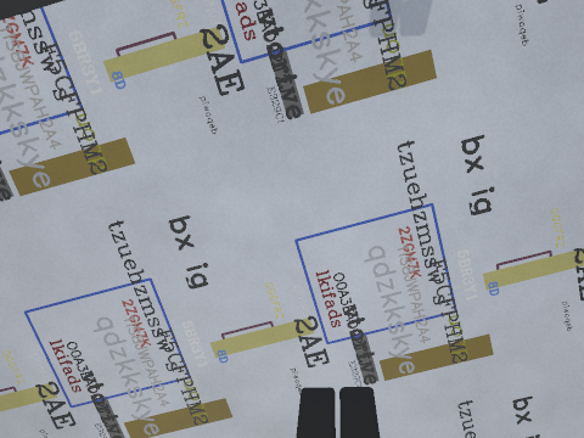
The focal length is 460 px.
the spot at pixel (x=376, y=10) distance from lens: 14 centimeters
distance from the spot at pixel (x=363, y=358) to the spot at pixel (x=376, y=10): 12 centimeters
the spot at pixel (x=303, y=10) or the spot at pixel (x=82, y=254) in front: the spot at pixel (x=303, y=10)
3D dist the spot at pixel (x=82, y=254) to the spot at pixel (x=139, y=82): 6 centimeters
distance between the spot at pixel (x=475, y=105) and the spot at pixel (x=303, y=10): 6 centimeters
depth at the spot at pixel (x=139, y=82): 15 centimeters
